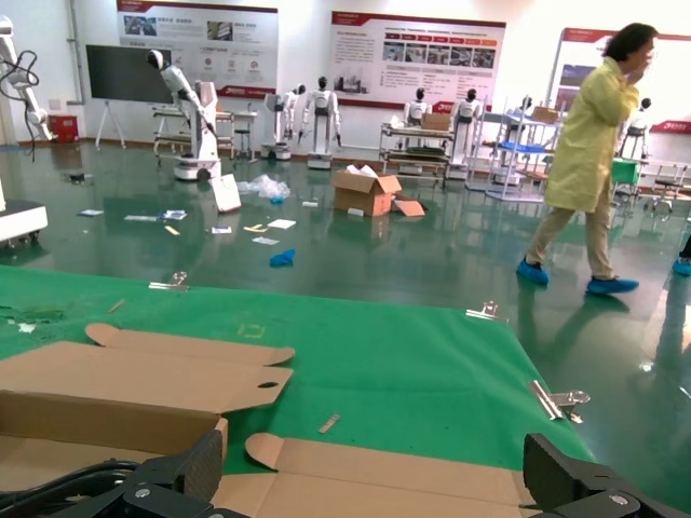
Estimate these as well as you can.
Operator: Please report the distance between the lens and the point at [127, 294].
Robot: 0.76 m
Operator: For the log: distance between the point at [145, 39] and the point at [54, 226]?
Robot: 4.24 m
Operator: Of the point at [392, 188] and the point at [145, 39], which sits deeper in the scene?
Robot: The point at [145, 39]
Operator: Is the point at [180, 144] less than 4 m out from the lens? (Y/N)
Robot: N
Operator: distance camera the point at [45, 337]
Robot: 0.61 m
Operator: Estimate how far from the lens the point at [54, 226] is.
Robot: 3.36 m
